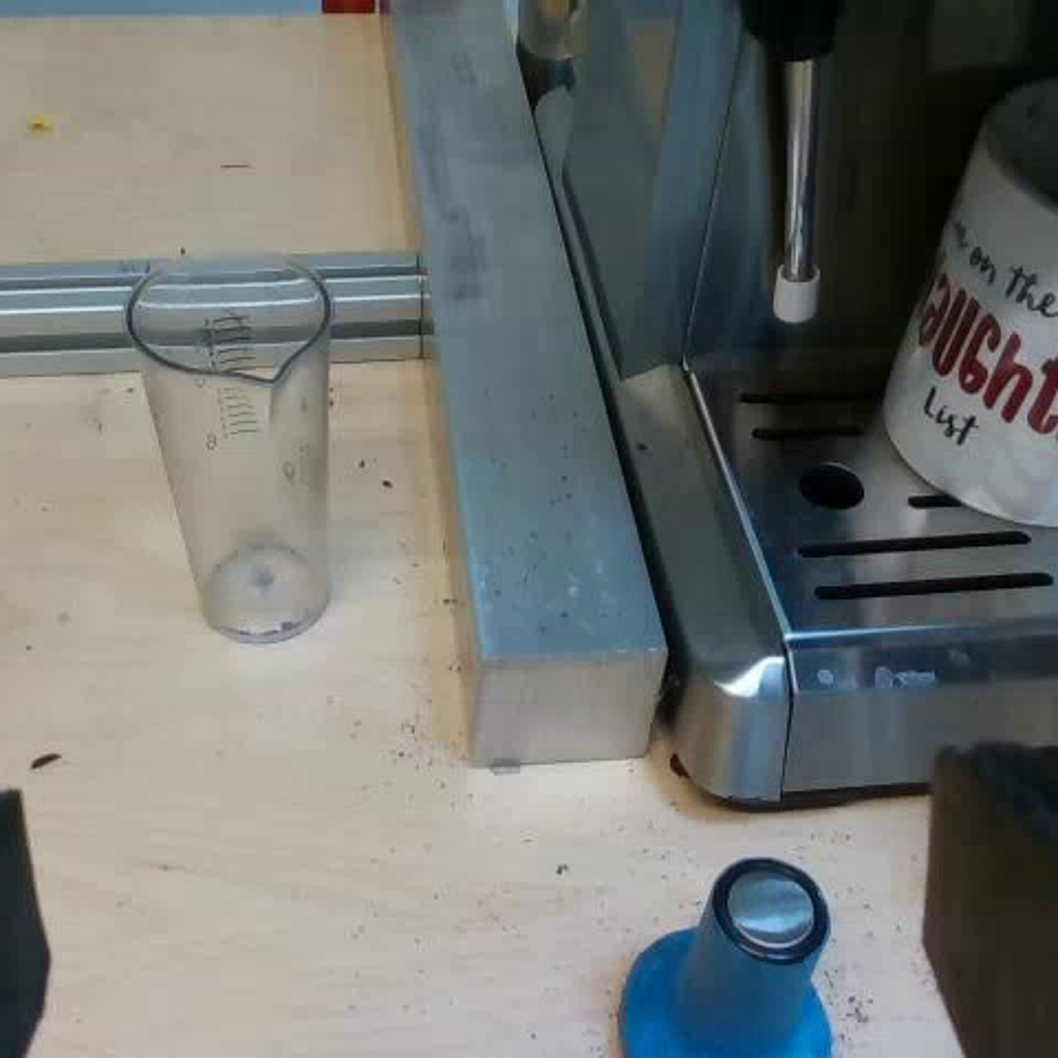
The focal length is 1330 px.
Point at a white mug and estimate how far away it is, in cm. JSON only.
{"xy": [1012, 395], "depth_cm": 34.9}
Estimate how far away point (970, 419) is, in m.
0.36
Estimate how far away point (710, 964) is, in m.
0.28
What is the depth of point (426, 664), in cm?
40.3
